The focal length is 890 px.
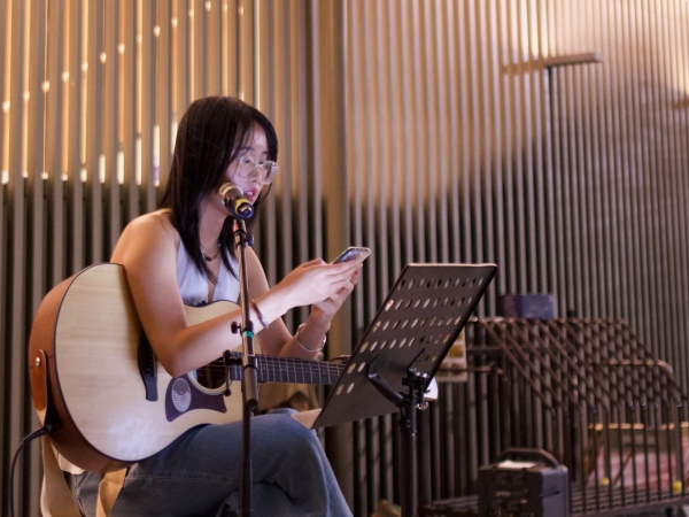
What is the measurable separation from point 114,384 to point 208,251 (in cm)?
55

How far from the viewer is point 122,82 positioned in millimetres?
4048

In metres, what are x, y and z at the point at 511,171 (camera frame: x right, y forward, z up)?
(1.12, 6.02, 0.58)

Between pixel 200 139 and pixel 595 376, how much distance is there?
3433mm

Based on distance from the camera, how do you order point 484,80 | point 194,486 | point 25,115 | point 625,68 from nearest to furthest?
1. point 194,486
2. point 25,115
3. point 484,80
4. point 625,68

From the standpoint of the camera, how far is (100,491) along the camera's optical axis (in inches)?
85.9

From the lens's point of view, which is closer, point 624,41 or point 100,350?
point 100,350

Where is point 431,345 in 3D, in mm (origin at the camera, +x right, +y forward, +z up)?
(228, 2347, -229)

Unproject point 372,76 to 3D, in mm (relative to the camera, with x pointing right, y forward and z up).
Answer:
(164, 5198, 1066)

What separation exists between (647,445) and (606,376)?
49 cm

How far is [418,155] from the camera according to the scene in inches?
215

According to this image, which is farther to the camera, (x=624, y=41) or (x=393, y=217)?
(x=624, y=41)

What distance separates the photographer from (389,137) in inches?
208

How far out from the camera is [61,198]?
378cm

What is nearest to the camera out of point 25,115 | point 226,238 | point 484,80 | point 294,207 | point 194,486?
point 194,486

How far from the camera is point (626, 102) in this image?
723cm

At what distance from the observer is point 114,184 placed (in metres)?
3.96

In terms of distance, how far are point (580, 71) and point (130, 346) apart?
532 cm

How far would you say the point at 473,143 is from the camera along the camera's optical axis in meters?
5.81

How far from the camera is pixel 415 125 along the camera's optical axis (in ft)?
17.9

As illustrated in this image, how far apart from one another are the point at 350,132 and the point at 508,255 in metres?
1.58

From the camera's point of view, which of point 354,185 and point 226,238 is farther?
point 354,185

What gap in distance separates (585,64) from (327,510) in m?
5.55
